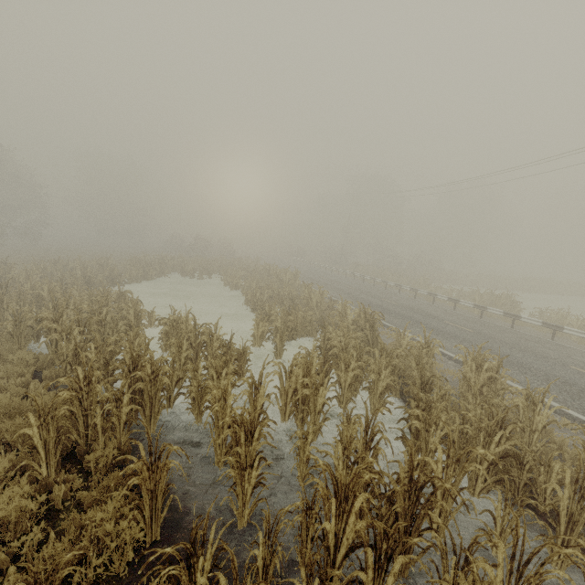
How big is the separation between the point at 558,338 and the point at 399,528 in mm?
17337

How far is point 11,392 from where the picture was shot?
7.06 m

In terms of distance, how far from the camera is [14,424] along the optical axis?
547 cm

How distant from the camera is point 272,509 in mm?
4887

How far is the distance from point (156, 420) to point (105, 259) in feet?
77.1

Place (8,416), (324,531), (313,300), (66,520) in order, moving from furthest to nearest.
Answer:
(313,300), (8,416), (66,520), (324,531)

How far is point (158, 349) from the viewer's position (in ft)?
37.9

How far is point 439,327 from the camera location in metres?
15.0

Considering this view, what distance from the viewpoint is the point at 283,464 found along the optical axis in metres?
5.90

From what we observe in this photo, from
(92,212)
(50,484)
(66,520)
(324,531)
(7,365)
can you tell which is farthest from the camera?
(92,212)

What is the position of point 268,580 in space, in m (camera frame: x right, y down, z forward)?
(-0.28, 3.35, 3.39)

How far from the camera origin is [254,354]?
11984 mm

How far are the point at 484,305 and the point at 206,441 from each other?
2051 cm

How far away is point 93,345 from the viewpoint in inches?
290

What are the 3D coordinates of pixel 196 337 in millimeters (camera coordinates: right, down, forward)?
(-3133, 1484, 9594)

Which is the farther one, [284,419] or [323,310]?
[323,310]

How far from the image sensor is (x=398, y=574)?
396cm

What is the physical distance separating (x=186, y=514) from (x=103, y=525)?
1163 mm

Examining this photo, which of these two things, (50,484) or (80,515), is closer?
(80,515)

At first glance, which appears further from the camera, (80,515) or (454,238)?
(454,238)

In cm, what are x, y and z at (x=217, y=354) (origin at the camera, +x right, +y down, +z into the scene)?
(-206, 168, 798)
